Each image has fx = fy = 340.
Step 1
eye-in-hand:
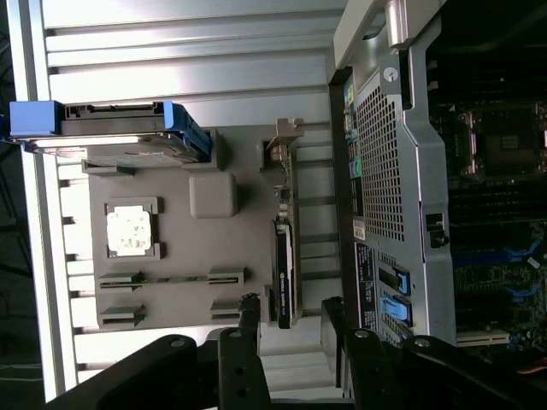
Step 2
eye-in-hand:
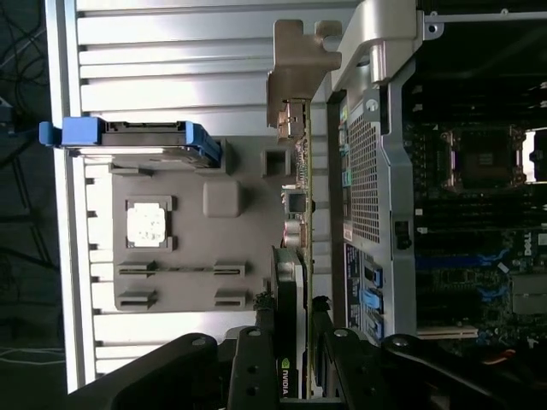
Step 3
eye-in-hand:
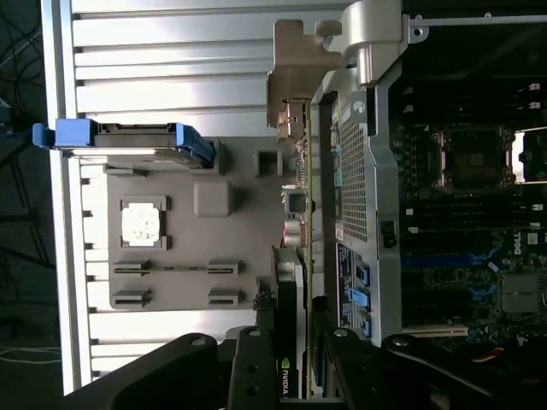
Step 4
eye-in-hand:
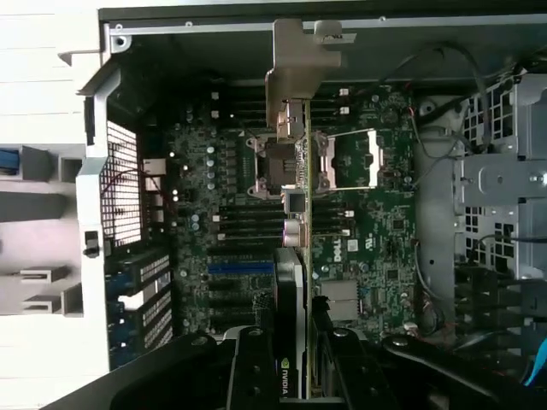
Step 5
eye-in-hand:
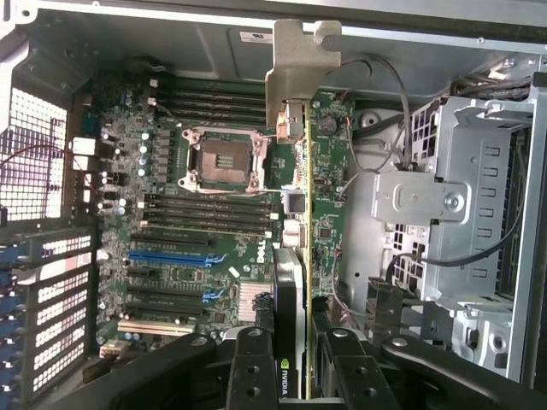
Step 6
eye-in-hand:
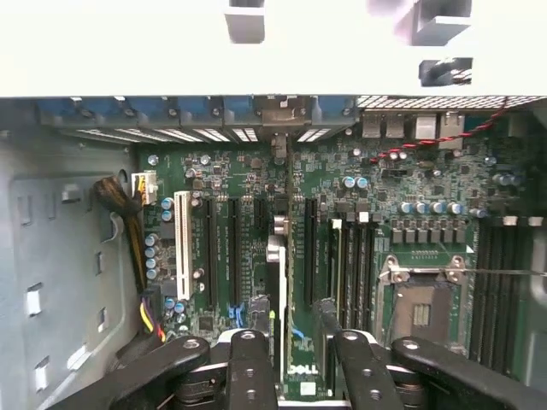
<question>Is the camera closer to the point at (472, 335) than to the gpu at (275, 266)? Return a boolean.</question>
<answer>False</answer>
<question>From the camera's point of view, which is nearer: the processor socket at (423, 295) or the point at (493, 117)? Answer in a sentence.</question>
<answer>The processor socket at (423, 295) and the point at (493, 117) differ in depth, and the closer of them is the point at (493, 117).</answer>
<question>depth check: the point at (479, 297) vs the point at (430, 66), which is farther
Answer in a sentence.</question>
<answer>In this photo, of the point at (479, 297) and the point at (430, 66), the more distant one is the point at (479, 297).</answer>
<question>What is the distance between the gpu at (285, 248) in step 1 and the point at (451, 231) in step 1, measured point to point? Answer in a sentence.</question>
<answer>The straight-line distance between the gpu at (285, 248) in step 1 and the point at (451, 231) in step 1 is 184 millimetres.</answer>
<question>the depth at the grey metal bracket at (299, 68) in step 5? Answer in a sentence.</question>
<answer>The grey metal bracket at (299, 68) in step 5 sits 118 millimetres from the camera.</answer>
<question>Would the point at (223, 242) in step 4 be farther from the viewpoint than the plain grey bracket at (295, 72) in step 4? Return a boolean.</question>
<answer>True</answer>
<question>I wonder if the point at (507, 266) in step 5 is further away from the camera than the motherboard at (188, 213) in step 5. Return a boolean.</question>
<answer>False</answer>
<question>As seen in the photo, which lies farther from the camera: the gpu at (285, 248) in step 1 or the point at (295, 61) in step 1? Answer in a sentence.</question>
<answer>Given the gpu at (285, 248) in step 1 and the point at (295, 61) in step 1, the farther one from the lens is the point at (295, 61) in step 1.</answer>
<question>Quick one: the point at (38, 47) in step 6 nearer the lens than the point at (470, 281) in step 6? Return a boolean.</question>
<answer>True</answer>
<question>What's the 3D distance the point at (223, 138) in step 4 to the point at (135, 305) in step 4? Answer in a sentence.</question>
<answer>The actual distance between the point at (223, 138) in step 4 and the point at (135, 305) in step 4 is close to 201 millimetres.</answer>
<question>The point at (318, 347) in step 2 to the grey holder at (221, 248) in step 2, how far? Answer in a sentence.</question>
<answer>As the crow flies, the point at (318, 347) in step 2 to the grey holder at (221, 248) in step 2 is 293 millimetres.</answer>
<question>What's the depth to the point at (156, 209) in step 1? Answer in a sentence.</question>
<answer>The image puts the point at (156, 209) in step 1 at a depth of 340 millimetres.</answer>
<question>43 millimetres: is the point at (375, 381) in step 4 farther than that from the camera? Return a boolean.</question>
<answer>True</answer>
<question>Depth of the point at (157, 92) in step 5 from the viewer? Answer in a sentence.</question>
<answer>The point at (157, 92) in step 5 appears at a camera distance of 378 millimetres.</answer>
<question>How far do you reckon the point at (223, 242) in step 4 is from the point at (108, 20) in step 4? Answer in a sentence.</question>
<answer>A straight line from the point at (223, 242) in step 4 to the point at (108, 20) in step 4 would be 239 millimetres long.</answer>
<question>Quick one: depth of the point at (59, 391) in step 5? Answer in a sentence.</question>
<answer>Looking through the camera, the point at (59, 391) in step 5 is about 320 millimetres away.</answer>
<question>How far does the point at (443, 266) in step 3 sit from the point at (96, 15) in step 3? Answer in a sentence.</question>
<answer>The estimated distance from the point at (443, 266) in step 3 to the point at (96, 15) in step 3 is 513 millimetres.</answer>
